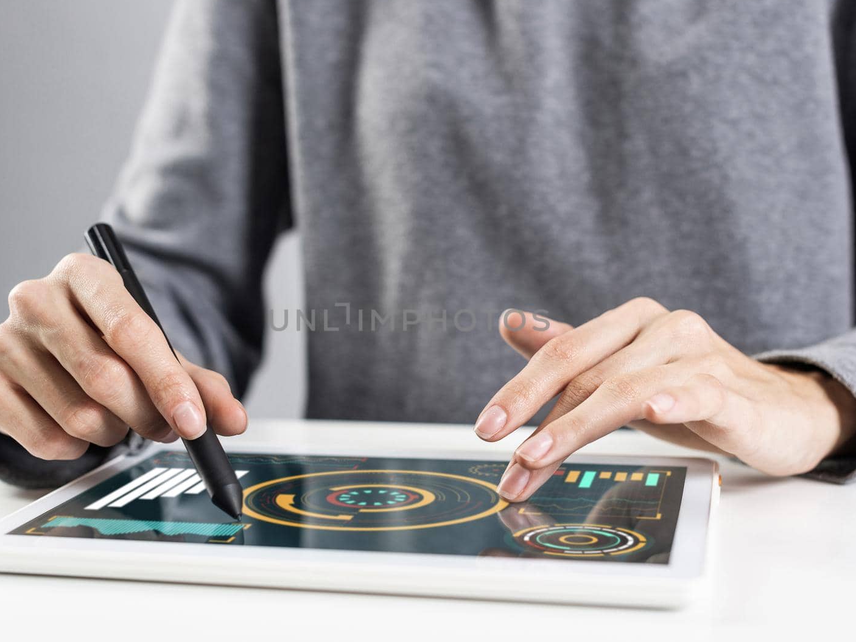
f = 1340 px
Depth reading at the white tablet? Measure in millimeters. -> Around 453 millimeters.
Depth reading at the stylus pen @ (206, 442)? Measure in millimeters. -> Around 492 millimeters.
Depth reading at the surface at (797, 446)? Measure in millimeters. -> Around 529 millimeters.
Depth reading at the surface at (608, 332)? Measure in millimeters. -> Around 531 millimeters.
